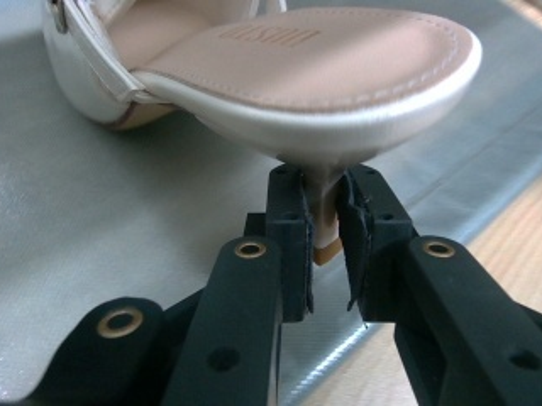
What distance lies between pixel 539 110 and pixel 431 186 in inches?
3.51

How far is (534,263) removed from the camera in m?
0.147

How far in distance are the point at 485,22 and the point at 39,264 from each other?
0.276 m

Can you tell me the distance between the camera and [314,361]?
0.404 feet

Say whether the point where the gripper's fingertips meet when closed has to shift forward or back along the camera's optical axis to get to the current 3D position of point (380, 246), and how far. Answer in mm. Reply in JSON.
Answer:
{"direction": "back", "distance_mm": 26}

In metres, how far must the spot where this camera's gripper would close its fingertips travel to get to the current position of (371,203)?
0.024

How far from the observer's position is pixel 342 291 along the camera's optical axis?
127 millimetres

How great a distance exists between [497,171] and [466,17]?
0.123 m

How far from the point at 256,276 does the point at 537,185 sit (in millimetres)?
165

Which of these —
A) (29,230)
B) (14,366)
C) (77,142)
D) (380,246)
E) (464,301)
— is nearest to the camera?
(464,301)

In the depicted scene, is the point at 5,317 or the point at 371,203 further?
the point at 5,317

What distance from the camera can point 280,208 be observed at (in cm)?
8.5

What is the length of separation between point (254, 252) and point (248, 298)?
0.015 m

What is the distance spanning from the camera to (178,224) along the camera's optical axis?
0.492 feet

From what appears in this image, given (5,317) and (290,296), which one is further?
(5,317)

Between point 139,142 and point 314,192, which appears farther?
point 139,142

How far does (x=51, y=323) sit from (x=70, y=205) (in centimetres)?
4.7

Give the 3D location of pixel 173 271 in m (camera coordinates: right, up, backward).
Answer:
(-0.036, -0.026, -0.140)

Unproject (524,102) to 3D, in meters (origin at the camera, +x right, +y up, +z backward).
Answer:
(0.139, 0.055, -0.192)

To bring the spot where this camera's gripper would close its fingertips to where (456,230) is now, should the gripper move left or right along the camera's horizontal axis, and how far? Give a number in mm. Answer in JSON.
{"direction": "right", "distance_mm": 66}

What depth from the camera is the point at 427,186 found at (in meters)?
0.162

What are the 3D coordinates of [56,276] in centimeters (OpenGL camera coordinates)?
(-7.7, -2.7, -13.8)

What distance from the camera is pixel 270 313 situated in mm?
60

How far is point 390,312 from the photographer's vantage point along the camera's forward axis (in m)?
0.084

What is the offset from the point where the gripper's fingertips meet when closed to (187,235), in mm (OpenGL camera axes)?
(-45, -18, -41)

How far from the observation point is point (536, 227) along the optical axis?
155mm

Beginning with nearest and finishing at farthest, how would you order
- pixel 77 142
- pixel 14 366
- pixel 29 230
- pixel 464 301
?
pixel 464 301
pixel 14 366
pixel 29 230
pixel 77 142
